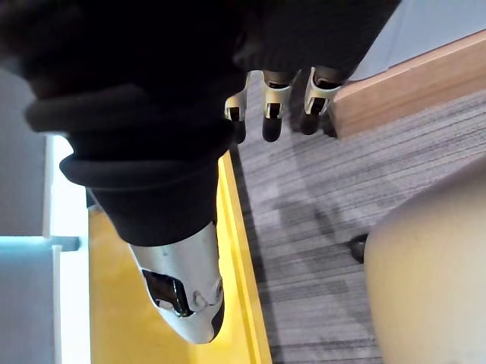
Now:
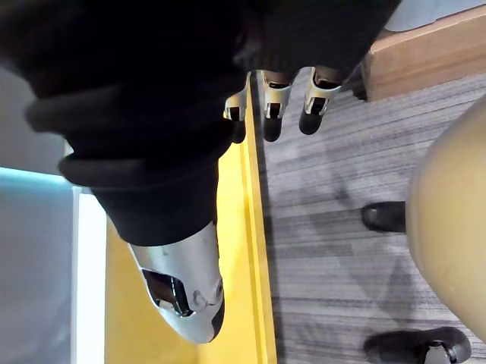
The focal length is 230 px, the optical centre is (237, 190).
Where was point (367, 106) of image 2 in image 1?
[339, 143]
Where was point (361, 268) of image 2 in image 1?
[358, 304]
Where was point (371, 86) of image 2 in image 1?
[339, 126]
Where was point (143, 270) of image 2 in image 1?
on the gripper
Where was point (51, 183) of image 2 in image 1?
[25, 245]
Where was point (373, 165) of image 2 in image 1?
[352, 198]
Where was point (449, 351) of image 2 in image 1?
out of view
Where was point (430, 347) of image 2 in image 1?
out of view
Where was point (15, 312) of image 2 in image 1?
out of view
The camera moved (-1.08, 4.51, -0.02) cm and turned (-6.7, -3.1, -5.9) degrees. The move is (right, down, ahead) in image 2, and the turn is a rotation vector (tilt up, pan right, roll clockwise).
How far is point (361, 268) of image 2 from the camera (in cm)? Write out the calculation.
Same point in image 1: (358, 304)
Lens distortion: small
With the camera's turn undone = (358, 304) rotated by (6.7, 3.1, 5.9) degrees = (357, 287)
Parallax in y = 287 - 268 = 19 px
Pixels from centre = 287 - 190 = 97 px
Depth = (focal length × move down - pixels from centre × move ahead) / parallax = (230 × 4.51 - 97 × (-0.02)) / 19 = (1037.3 - (-1.94)) / 19 = 1039.24 / 19 = 54.7 cm
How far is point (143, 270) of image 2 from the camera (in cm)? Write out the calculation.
Same point in image 1: it moves with the camera, so can't triangulate
Depth ≈ 5.9 cm
